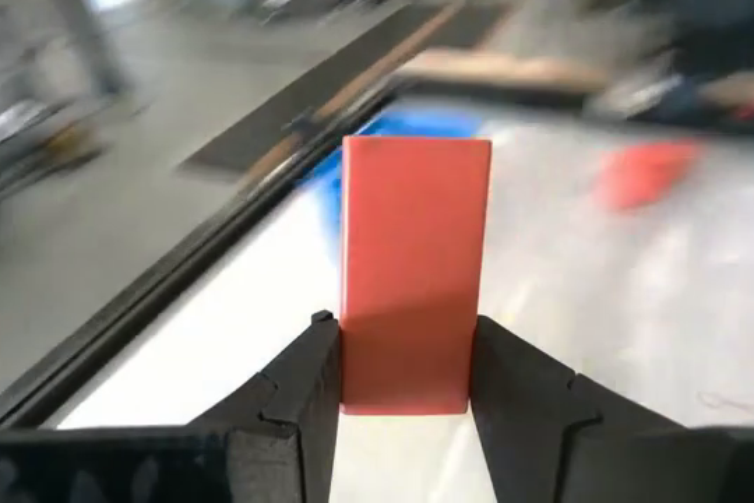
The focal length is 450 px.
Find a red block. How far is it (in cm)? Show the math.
Position in the image: (416, 179)
Endpoints: (408, 414), (417, 139)
Size in the image = √((417 − 408)² + (414 − 139)²) = 275 px
Actual size ≈ 5.8 cm
Distance = focal length × actual size ÷ size in the image = 450 × 5.8 ÷ 275 = 9.5 cm
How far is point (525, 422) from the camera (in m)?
0.073
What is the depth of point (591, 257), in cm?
38.7
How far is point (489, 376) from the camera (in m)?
0.086
